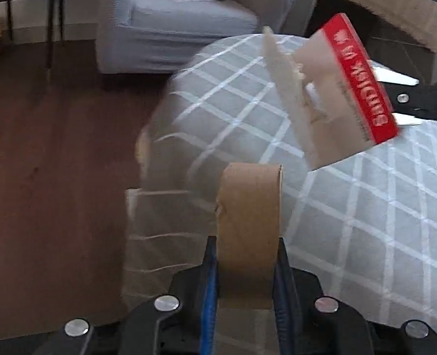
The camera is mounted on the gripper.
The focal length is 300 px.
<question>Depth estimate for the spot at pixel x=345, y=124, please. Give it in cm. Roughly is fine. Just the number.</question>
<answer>14</answer>
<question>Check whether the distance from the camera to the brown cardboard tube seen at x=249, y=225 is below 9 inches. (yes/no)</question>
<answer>yes</answer>
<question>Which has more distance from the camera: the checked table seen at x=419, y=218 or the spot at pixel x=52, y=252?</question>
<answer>spot at pixel x=52, y=252</answer>
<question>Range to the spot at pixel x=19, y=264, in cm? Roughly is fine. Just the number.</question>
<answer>59</answer>
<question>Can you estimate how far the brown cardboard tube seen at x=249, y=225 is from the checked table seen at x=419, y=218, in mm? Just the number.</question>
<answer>163</answer>
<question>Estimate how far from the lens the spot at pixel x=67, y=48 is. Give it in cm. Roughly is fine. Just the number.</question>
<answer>132</answer>
